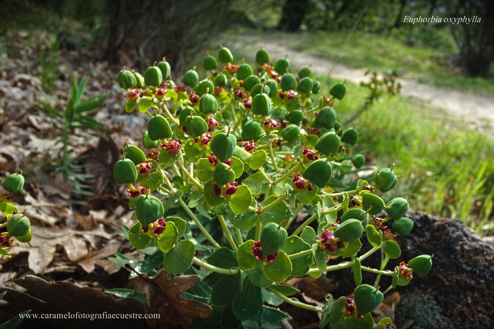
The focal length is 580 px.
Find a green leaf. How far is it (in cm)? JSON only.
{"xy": [247, 301], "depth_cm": 14.3}
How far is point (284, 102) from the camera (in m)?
0.168
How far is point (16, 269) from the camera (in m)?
0.187
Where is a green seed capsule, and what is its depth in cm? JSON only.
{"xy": [272, 238], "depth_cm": 12.0}
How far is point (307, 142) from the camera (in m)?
0.153
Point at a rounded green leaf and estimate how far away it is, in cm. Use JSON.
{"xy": [179, 257], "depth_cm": 13.0}
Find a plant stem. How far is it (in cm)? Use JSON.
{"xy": [296, 302], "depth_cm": 14.1}
